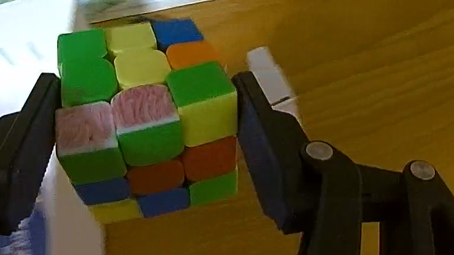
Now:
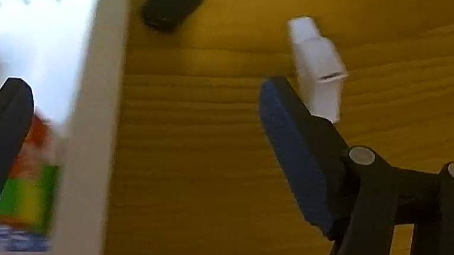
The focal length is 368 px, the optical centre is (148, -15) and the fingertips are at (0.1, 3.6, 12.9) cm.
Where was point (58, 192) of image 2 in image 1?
[50, 239]
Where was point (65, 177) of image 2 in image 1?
[54, 227]
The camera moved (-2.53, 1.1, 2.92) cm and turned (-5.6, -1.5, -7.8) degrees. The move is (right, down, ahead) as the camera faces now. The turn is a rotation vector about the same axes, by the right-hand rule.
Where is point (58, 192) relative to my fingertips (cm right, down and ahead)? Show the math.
Match in image 1: (50, 239)
Lens distortion: too large to triangulate
Estimated depth ≈ 16.0 cm
Right of the camera ≈ -4.5 cm
Down from the camera ≈ 10.4 cm
From the fingertips = (right, down, depth) - fingertips = (-4.5, 10.4, 16.0) - (0.1, 3.6, 12.9) = (-4.6, 6.8, 3.1) cm
Between the fingers? no
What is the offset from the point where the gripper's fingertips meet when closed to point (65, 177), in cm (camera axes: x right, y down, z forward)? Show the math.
Match in image 1: (54, 227)
Lens distortion: too large to triangulate
Estimated depth ≈ 17.4 cm
Right of the camera ≈ -4.4 cm
Down from the camera ≈ 10.2 cm
From the fingertips = (right, down, depth) - fingertips = (-4.4, 10.2, 17.4) - (0.1, 3.6, 12.9) = (-4.5, 6.6, 4.5) cm
Between the fingers? no
